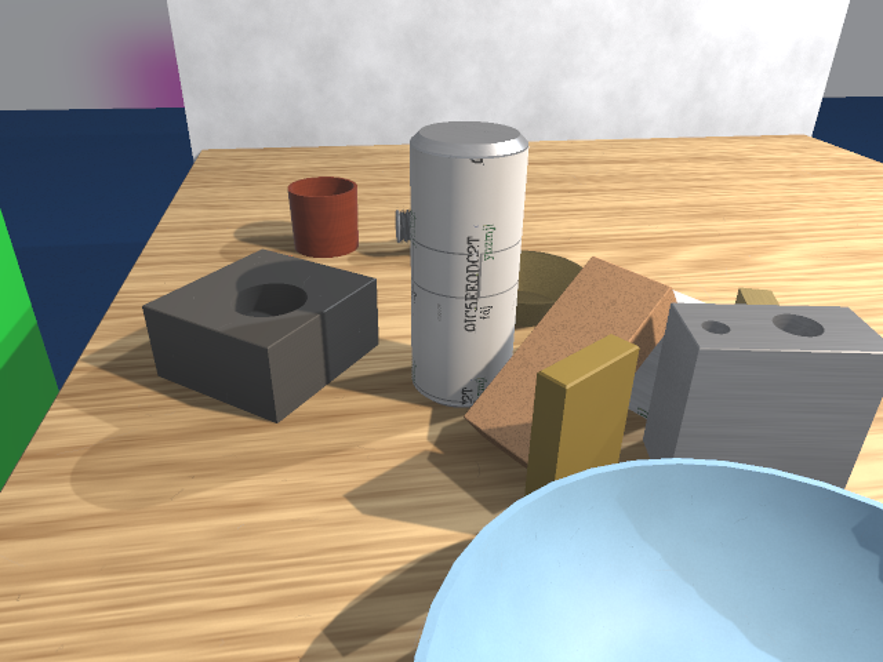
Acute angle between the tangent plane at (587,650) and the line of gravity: 61°
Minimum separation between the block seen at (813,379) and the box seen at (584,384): 2 centimetres
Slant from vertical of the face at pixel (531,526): 21°
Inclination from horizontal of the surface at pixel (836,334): 0°
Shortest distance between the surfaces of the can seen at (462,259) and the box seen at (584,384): 7 centimetres
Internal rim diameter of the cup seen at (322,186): 5 centimetres
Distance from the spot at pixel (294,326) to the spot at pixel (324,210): 19 centimetres
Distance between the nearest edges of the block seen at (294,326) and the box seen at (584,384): 13 centimetres
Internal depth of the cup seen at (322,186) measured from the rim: 4 centimetres
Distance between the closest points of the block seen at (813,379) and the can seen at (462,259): 7 centimetres
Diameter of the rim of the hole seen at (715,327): 1 centimetre
